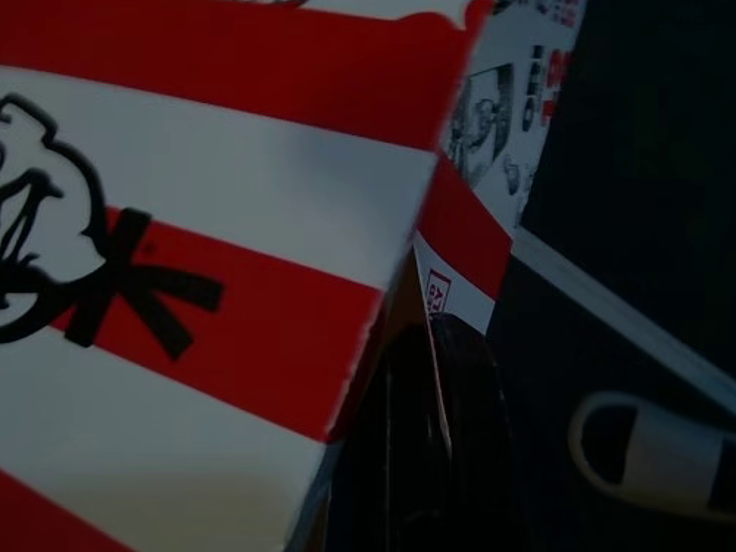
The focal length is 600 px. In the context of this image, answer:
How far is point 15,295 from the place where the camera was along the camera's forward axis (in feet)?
0.29

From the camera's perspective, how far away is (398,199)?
77mm

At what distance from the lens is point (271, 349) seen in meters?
0.08

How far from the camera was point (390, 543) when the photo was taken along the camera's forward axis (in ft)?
0.21

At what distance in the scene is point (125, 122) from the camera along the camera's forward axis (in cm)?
8.9

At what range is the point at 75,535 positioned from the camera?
0.256 feet

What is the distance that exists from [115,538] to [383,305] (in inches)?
1.76

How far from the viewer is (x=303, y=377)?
7.4cm

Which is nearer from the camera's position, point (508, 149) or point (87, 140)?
point (87, 140)

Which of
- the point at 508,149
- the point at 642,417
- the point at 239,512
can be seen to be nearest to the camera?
the point at 239,512

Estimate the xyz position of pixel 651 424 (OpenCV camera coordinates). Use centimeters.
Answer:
(28.4, 14.9, 59.9)

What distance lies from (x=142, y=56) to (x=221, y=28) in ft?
0.04

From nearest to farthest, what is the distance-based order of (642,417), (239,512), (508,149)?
(239,512)
(508,149)
(642,417)

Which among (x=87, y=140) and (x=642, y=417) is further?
(x=642, y=417)

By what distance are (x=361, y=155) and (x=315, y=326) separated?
0.078 feet

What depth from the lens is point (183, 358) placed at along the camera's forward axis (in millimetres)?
78

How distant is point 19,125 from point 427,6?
0.07 meters

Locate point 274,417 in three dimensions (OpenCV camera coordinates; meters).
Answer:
(-0.011, 0.017, 0.074)

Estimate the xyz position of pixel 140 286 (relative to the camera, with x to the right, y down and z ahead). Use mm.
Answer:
(-31, 1, 82)

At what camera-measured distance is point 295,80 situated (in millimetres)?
85

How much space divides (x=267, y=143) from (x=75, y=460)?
4.9cm
